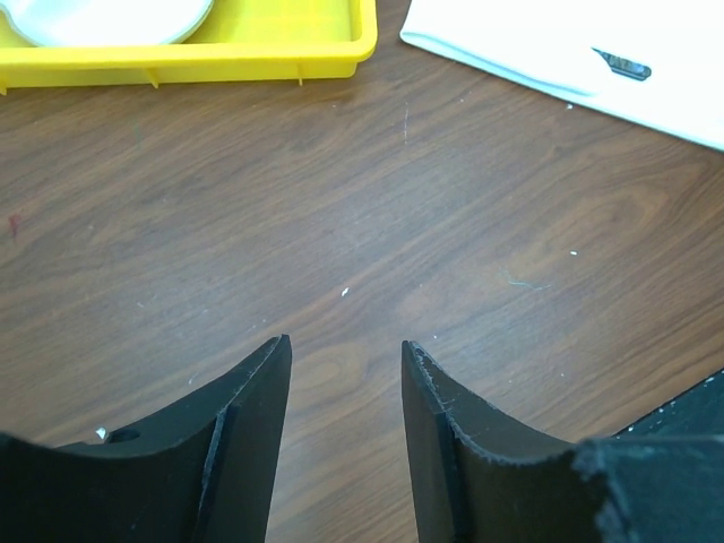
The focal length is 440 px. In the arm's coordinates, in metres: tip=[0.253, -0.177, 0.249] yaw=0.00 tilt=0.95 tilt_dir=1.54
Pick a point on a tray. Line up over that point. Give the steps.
Tray: pixel (302, 33)
Going straight down, the gripper lands at: (342, 332)
Offset right in the image ≈ -0.039 m
Offset up in the image ≈ 0.270 m
Image right, in the arm's axes = (cos(yaw), sin(yaw)) = (cos(0.00), sin(0.00)) = (1.000, 0.000)
Image up, in the arm's axes = (-sin(yaw), cos(yaw)) = (0.000, 1.000)
Move = offset right · image right + offset up · image up = -0.039 · (1.000, 0.000) + 0.270 · (0.000, 1.000) = (-0.039, 0.270) m
New position = tip + move = (0.253, -0.177) + (-0.039, 0.270) = (0.214, 0.093) m
Length of the move = √((-0.039)² + 0.270²) = 0.273 m
Lined up before the move (within 0.02 m)? 0.273 ≥ 0.02, so no
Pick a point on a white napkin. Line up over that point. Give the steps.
White napkin: pixel (536, 44)
Going straight down, the gripper lands at: (342, 332)
Offset right in the image ≈ 0.177 m
Offset up in the image ≈ 0.265 m
Image right, in the arm's axes = (cos(yaw), sin(yaw)) = (cos(0.00), sin(0.00)) = (1.000, 0.000)
Image up, in the arm's axes = (-sin(yaw), cos(yaw)) = (0.000, 1.000)
Move = offset right · image right + offset up · image up = 0.177 · (1.000, 0.000) + 0.265 · (0.000, 1.000) = (0.177, 0.265) m
New position = tip + move = (0.253, -0.177) + (0.177, 0.265) = (0.430, 0.088) m
Length of the move = √(0.177² + 0.265²) = 0.319 m
Lined up before the move (within 0.02 m)? 0.319 ≥ 0.02, so no
